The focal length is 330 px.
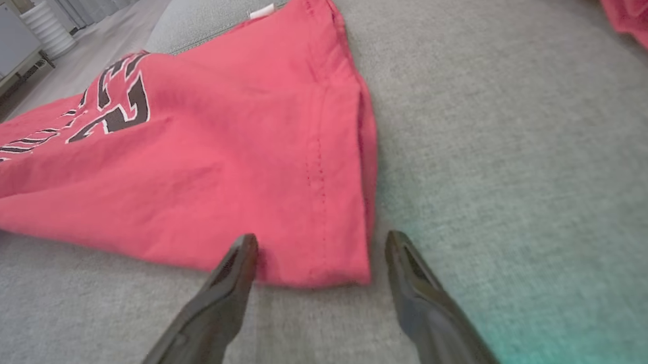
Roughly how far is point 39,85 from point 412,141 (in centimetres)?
296.6

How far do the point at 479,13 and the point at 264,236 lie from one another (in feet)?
0.498

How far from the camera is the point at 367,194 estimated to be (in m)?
0.098

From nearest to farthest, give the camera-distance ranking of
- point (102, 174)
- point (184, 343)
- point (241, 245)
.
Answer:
point (184, 343) → point (241, 245) → point (102, 174)

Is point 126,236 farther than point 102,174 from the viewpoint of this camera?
No

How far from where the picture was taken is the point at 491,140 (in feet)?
0.361

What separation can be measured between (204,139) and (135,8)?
139.12 inches

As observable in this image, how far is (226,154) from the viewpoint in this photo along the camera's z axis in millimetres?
140

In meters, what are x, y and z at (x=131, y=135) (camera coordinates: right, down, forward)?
(-0.103, -0.025, 0.173)

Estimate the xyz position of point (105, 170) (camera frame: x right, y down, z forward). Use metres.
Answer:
(-0.113, -0.006, 0.166)

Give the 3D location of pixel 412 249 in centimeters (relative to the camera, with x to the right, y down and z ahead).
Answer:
(2.4, 1.9, 8.9)

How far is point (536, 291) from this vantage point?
3.02 inches

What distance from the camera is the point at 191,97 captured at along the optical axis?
6.53 inches

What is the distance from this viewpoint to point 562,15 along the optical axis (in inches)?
5.76

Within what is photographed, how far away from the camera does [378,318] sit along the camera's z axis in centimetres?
8.2

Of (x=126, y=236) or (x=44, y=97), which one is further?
(x=44, y=97)

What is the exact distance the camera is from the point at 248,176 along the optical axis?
125mm

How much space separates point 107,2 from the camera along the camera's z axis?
3.133 m

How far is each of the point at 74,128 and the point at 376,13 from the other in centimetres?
22.2

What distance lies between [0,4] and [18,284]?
10.095 feet

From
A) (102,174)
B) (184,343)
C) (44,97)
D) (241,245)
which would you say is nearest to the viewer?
(184,343)

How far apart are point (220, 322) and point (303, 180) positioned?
0.162ft
